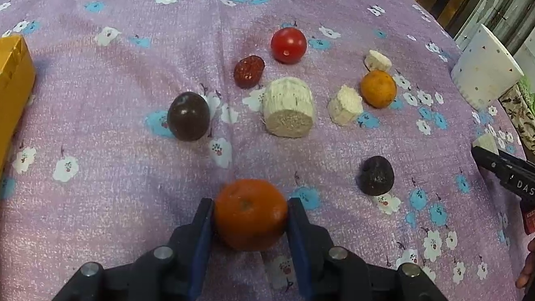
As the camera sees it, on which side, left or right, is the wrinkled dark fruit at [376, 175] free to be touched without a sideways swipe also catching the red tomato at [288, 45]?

right

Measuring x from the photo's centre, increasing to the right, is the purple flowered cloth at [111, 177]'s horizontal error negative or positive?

negative

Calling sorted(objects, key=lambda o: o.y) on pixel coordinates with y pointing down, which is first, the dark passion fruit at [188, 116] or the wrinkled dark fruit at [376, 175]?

the dark passion fruit

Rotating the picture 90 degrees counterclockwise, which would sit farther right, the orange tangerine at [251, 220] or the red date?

the orange tangerine

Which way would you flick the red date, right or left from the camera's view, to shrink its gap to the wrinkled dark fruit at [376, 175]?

right

